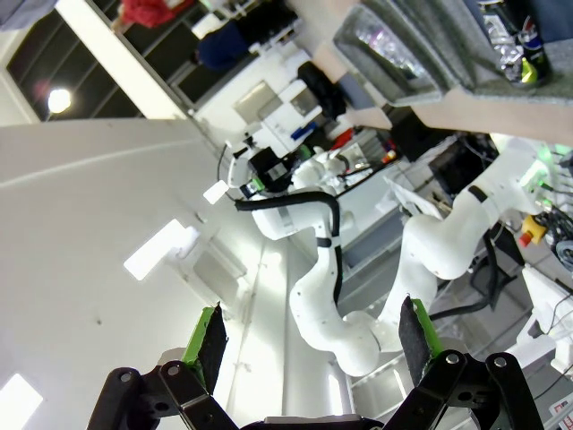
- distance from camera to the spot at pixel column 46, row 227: 161 cm.
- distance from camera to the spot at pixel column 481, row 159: 242 cm.
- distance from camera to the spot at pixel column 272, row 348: 292 cm.
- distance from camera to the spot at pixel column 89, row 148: 248 cm.
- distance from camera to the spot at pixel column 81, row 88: 515 cm.
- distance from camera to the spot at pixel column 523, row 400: 7 cm.
